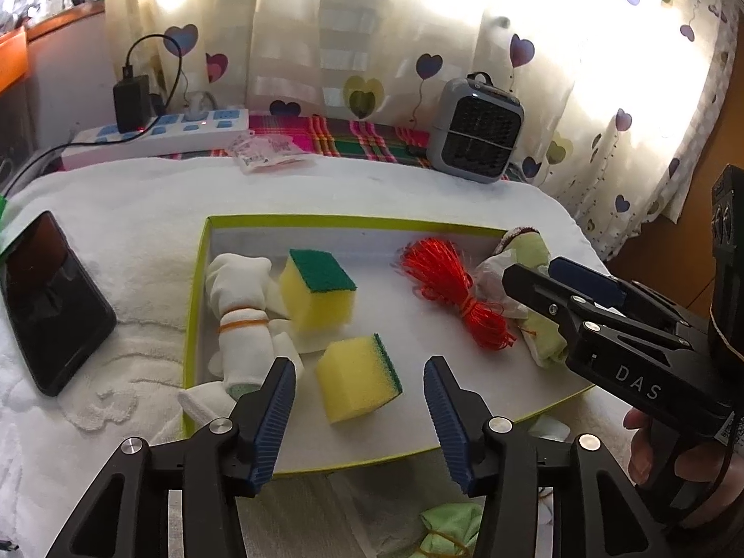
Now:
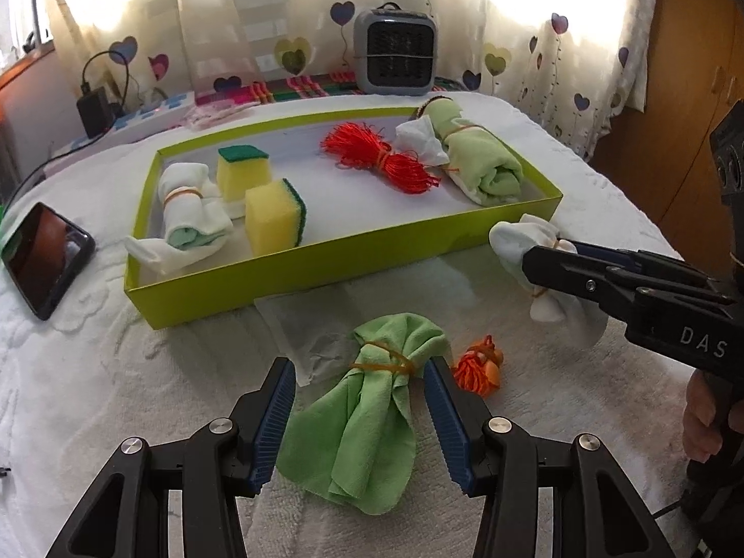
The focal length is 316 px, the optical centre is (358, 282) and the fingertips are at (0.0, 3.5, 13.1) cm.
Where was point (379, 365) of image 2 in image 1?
[445, 555]
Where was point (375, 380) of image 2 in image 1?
out of view
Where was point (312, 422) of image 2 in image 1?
out of view
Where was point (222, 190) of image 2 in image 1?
[292, 313]
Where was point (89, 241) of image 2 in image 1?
[109, 314]
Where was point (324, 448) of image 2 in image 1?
out of view
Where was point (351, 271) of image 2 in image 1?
[425, 446]
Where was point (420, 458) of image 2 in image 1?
out of view
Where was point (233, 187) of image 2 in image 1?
[310, 322]
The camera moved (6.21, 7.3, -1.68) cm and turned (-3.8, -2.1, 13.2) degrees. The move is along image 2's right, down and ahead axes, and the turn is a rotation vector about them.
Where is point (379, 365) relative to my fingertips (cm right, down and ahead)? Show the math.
Same point in image 1: (445, 555)
Lens distortion: too large to triangulate
Estimated depth ~ 12.2 cm
Right of the camera = (x - centre x) * depth / focal length = (379 - 358) * 12.2 / 316 = 0.8 cm
Down from the camera = (y - centre y) * depth / focal length = (365 - 282) * 12.2 / 316 = 3.2 cm
Offset = (right, down, depth) - fingertips = (0.8, 3.2, 12.2) - (0.0, 3.5, 13.1) = (0.8, -0.3, -0.9) cm
Between the fingers? yes
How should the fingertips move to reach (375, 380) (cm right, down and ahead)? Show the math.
Same point in image 1: out of view, so can't triangulate
Estimated depth ~ 11.9 cm
Right of the camera = (x - centre x) * depth / focal length = (375 - 358) * 11.9 / 316 = 0.6 cm
Down from the camera = (y - centre y) * depth / focal length = (380 - 282) * 11.9 / 316 = 3.7 cm
Offset = (right, down, depth) - fingertips = (0.6, 3.7, 11.9) - (0.0, 3.5, 13.1) = (0.6, 0.2, -1.2) cm
Between the fingers? yes
